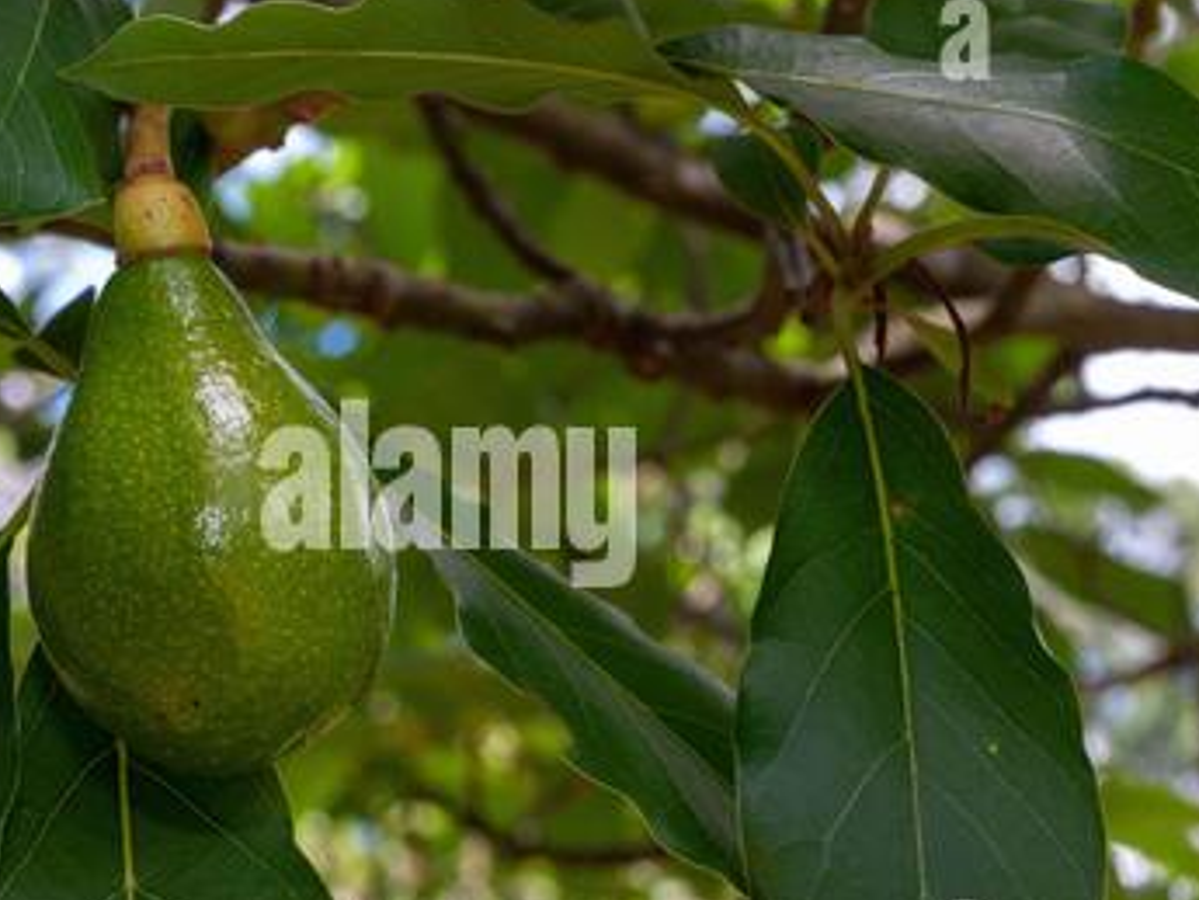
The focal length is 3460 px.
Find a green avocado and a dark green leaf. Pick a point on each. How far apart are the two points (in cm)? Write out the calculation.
Green avocado: at (196, 533), depth ≈ 72.0 cm
Dark green leaf: at (905, 741), depth ≈ 73.4 cm
Gap in the image plane ≈ 15.6 cm
Depth gap = 73.4 − 72.0 = 1.4 cm
Straight-line distance = √(gap in the image plane² + depth gap²) = √(15.6² + 1.4²) = 15.7 cm
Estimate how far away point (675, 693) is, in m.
0.795
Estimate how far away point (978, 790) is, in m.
0.729
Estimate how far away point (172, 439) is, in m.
0.729
